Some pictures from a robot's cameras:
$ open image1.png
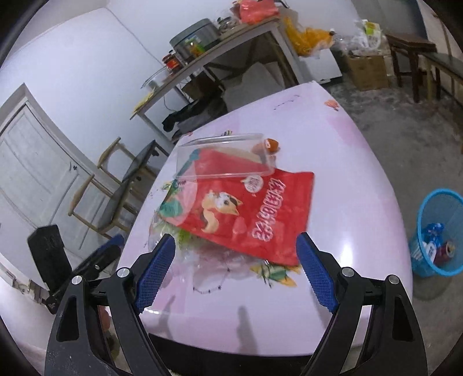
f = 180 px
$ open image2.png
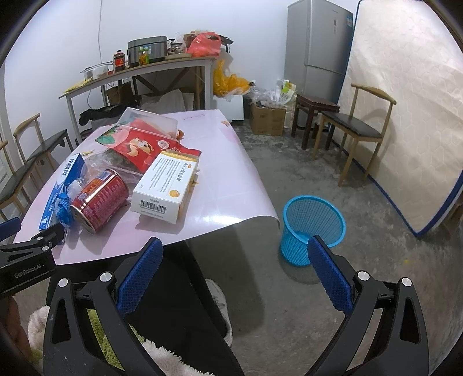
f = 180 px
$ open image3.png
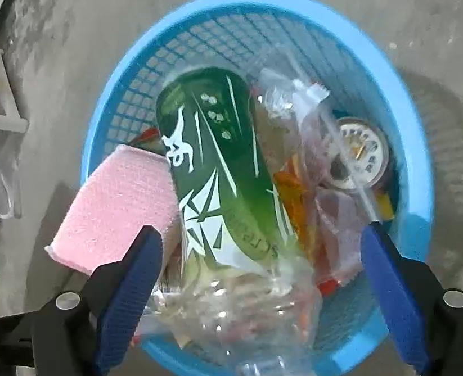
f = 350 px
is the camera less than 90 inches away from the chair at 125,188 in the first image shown yes
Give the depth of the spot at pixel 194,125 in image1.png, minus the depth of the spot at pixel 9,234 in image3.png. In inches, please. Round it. 10 inches
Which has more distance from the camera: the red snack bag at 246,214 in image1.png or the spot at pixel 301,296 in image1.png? the red snack bag at 246,214 in image1.png
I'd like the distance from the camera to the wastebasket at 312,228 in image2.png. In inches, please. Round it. 29 inches
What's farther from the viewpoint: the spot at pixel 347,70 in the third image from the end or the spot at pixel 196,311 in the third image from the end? the spot at pixel 347,70 in the third image from the end
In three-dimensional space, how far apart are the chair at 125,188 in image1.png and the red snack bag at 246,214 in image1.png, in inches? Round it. 50 inches
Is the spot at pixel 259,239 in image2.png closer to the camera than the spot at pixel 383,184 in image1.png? no
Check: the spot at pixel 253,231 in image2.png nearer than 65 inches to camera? yes
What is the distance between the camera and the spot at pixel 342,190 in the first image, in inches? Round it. 8 inches
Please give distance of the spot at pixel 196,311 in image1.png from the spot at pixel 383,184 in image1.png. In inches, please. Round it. 12 inches
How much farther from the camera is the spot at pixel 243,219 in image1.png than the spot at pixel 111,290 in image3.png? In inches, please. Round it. 5 inches
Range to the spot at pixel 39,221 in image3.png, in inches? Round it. 35 inches
